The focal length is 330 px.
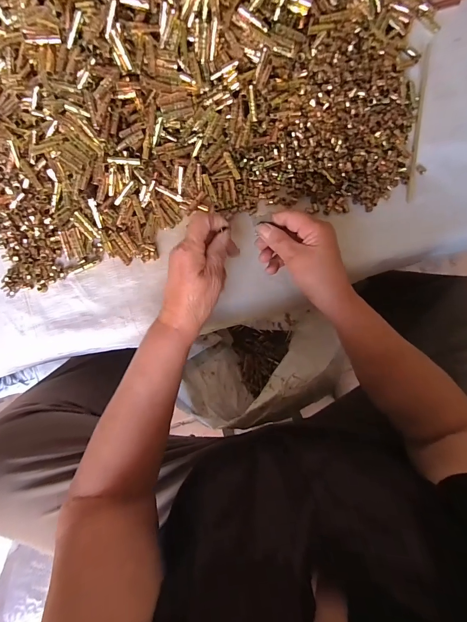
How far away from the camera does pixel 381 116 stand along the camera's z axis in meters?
0.434

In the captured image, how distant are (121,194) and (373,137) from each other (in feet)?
1.100

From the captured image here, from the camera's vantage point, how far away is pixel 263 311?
2.046 ft

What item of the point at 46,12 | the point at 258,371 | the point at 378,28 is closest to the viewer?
the point at 46,12

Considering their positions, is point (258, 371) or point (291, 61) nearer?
point (291, 61)

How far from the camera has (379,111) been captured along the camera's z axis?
1.414 feet

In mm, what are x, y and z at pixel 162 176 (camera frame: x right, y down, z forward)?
(-97, -183, 457)

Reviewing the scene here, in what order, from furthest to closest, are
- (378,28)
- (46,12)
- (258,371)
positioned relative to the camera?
(258,371), (378,28), (46,12)

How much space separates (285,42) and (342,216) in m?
0.221

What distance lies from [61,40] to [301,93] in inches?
11.41

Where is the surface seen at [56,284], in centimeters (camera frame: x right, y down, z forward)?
(-24.2, -3.7, 45.9)

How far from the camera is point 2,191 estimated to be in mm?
440

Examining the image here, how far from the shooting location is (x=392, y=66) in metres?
0.448

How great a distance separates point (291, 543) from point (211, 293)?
23.9 centimetres

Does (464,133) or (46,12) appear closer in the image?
(46,12)

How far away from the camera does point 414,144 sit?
0.464m

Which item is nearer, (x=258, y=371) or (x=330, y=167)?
(x=330, y=167)

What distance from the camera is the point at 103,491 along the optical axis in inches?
13.09

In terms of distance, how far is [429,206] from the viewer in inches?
18.58

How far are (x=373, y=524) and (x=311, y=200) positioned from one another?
0.382 m

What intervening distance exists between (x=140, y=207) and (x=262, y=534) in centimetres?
40.2

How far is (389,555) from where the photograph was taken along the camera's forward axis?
24.5cm

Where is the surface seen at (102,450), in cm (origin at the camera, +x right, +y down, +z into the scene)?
(-13.4, 14.2, 34.2)
